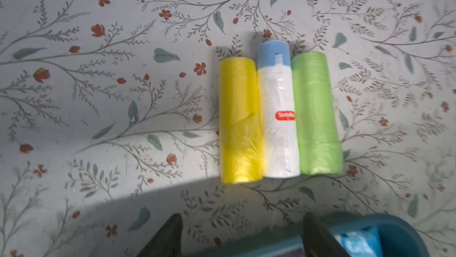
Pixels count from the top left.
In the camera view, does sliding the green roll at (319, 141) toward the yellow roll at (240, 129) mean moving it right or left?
Left.
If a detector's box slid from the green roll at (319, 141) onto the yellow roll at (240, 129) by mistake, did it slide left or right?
Left.
